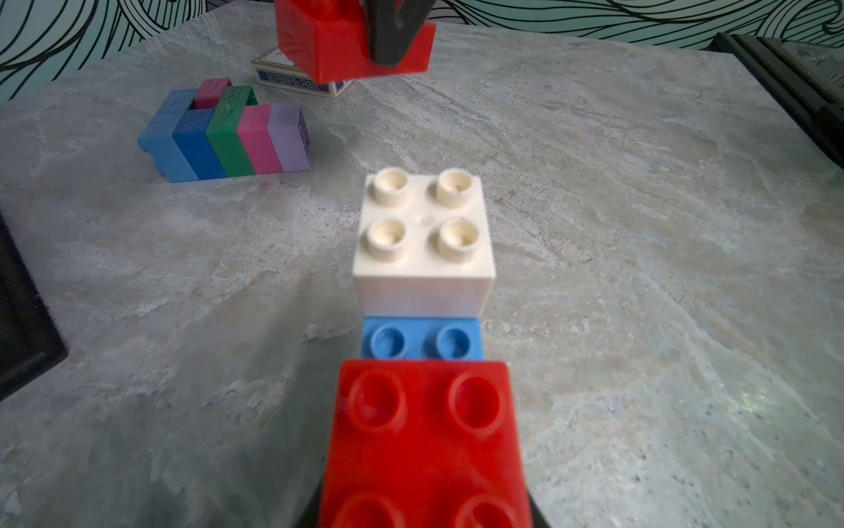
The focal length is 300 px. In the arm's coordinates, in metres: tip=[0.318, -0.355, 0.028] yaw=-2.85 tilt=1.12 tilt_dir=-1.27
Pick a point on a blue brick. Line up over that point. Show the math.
Blue brick: pixel (189, 134)
Going straight down, the gripper lands at: (418, 450)
Error right in the image ≈ -0.146 m
Error up in the image ≈ 0.163 m
Image right, in the arm's axes = (cos(yaw), sin(yaw)) = (cos(-2.85), sin(-2.85)) = (-0.958, -0.287)
Image up, in the arm's axes = (-sin(yaw), cos(yaw)) = (0.287, -0.958)
Move = error right × image right + error up × image up = -0.146 × (-0.958, -0.287) + 0.163 × (0.287, -0.958) = (0.187, -0.114) m
Goal = tip + move = (0.318, -0.355) + (0.187, -0.114) = (0.505, -0.469) m
Distance to move = √(0.187² + (-0.114)²) = 0.219 m
Lined up before the move (within 0.02 m)? 0.219 ≥ 0.02, so no
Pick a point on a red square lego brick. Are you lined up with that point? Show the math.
Red square lego brick: pixel (452, 490)
Going straight down, the gripper lands at: (418, 450)
Error right in the image ≈ 0.006 m
Error up in the image ≈ -0.015 m
Image right, in the arm's axes = (cos(yaw), sin(yaw)) = (cos(-2.85), sin(-2.85)) = (-0.958, -0.287)
Image up, in the arm's axes = (-sin(yaw), cos(yaw)) = (0.287, -0.958)
Move = error right × image right + error up × image up = 0.006 × (-0.958, -0.287) + (-0.015) × (0.287, -0.958) = (-0.010, 0.013) m
Goal = tip + move = (0.318, -0.355) + (-0.010, 0.013) = (0.308, -0.342) m
Distance to move = √((-0.010)² + 0.013²) = 0.016 m
Lined up (within 0.02 m)? 0.016 < 0.02, so yes
